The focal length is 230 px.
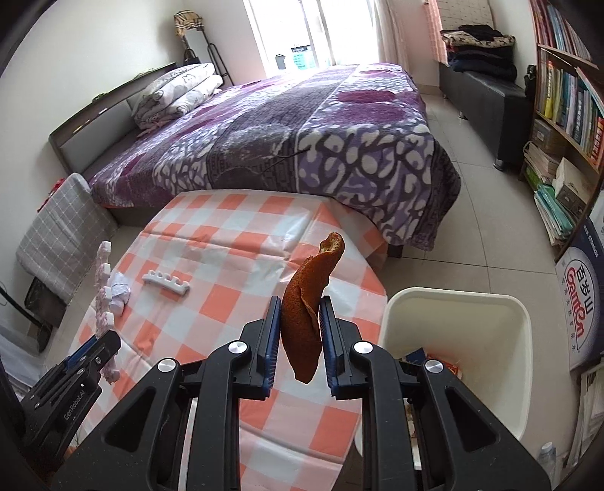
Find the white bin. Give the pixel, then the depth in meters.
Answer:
(457, 340), 0.302 meters

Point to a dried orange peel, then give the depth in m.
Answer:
[308,302], 0.106 m

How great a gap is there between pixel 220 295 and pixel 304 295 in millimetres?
269

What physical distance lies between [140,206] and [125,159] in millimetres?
406

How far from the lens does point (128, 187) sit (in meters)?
0.768

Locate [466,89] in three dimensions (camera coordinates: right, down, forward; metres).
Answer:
(0.986, -0.942, 0.888)

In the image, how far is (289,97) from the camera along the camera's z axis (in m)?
0.706

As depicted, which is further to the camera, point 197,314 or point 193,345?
point 197,314

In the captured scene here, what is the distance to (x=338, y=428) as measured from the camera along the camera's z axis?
0.614 feet

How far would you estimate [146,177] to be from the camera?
0.686 metres

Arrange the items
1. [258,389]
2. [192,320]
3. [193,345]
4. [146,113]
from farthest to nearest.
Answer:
1. [146,113]
2. [192,320]
3. [193,345]
4. [258,389]

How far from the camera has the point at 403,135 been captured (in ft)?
1.244

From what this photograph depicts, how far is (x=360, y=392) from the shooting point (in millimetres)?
63

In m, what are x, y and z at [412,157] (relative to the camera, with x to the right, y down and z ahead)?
(0.202, -0.164, 0.373)

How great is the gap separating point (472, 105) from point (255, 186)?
1.318 meters

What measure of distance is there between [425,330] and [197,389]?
0.342 meters

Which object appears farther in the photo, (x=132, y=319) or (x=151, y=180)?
(x=151, y=180)

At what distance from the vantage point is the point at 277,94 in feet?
2.803

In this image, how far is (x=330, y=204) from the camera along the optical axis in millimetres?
462
